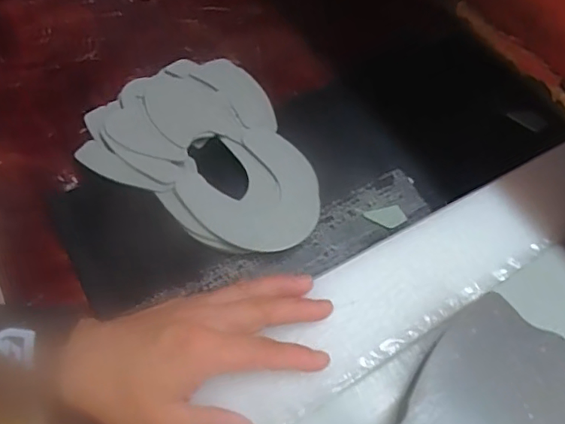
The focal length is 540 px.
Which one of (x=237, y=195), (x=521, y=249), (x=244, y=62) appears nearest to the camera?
(x=521, y=249)

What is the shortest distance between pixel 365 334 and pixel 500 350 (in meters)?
0.076

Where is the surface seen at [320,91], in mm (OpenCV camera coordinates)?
(34, -108, 480)

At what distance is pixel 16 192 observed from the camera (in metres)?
0.421

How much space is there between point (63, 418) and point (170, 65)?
0.293 metres

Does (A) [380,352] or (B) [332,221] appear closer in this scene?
(A) [380,352]

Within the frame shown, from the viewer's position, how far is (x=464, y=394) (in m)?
0.284

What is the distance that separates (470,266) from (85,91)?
0.344 metres

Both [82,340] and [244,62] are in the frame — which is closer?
[82,340]

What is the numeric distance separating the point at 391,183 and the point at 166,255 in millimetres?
183

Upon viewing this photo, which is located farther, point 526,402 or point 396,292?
point 396,292

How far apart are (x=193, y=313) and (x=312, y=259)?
0.120 metres

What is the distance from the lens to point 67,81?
47.3 centimetres

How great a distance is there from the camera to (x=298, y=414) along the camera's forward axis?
30.4 centimetres

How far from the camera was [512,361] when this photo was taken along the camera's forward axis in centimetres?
29.4

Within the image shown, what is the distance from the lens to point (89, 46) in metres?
0.497

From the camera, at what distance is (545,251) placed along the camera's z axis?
0.359 m

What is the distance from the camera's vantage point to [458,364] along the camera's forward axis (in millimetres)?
292

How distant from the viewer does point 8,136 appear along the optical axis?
1.444ft

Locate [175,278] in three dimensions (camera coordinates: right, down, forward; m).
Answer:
(-0.077, 0.048, 0.384)

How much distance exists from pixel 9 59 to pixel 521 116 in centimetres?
45.7

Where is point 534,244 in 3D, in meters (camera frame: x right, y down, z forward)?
(0.169, 0.022, 0.361)

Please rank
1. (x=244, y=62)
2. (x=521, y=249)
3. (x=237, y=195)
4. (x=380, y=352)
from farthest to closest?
1. (x=244, y=62)
2. (x=237, y=195)
3. (x=521, y=249)
4. (x=380, y=352)
